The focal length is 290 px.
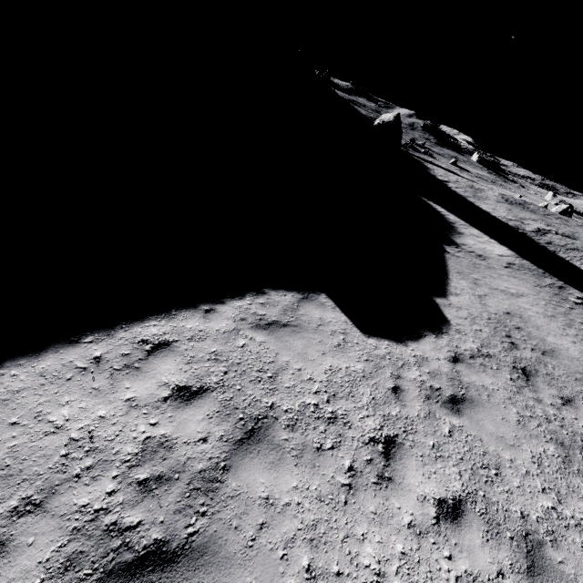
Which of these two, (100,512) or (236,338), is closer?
(100,512)

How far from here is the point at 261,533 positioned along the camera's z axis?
3291mm

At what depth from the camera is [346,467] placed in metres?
4.19

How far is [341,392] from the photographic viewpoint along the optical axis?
5.34 m

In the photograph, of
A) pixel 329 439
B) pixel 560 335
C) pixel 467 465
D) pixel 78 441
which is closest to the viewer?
pixel 78 441

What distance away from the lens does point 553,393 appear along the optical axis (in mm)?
7555

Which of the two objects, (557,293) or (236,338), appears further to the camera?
(557,293)

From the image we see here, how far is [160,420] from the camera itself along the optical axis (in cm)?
397

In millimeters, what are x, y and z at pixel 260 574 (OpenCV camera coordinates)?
(-325, 2922, 3012)

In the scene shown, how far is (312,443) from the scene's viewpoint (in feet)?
14.3

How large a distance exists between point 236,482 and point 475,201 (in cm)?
2863

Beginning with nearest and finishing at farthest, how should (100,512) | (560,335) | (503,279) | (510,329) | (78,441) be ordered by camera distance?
(100,512), (78,441), (510,329), (560,335), (503,279)

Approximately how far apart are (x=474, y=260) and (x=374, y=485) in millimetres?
14347

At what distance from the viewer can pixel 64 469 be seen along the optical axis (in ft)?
10.6

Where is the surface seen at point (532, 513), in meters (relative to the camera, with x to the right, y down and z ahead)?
(3.72, 3.42, 4.50)

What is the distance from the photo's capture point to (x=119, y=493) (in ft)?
10.5

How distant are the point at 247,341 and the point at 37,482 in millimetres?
3356

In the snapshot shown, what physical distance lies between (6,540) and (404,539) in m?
4.23

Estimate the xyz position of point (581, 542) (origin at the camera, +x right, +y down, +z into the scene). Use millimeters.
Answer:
(4327, 3743, 4348)

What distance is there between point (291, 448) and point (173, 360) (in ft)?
7.66

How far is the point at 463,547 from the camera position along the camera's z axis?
3787mm

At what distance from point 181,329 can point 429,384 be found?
17.2 feet
